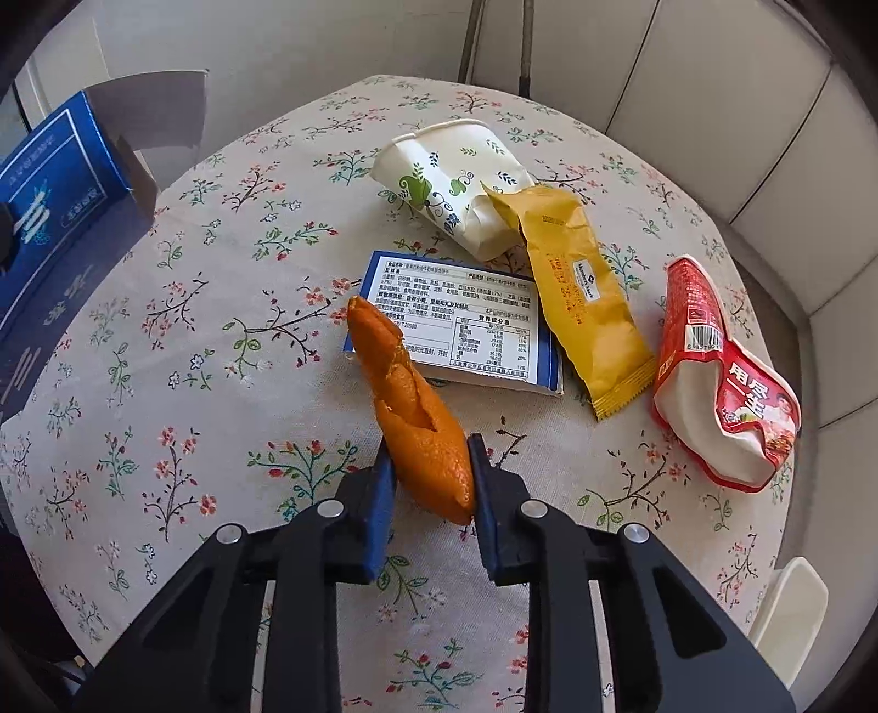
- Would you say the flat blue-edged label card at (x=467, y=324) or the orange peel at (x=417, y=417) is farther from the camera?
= flat blue-edged label card
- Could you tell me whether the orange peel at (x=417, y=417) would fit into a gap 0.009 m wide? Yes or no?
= No.
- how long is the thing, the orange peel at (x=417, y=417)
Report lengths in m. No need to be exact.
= 0.07
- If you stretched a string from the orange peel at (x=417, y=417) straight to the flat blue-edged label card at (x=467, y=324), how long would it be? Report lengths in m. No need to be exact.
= 0.06
